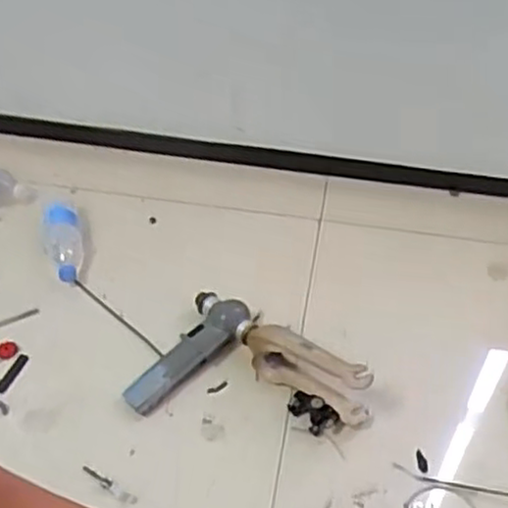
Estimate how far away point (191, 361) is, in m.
1.230
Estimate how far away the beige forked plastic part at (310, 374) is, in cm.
121.4
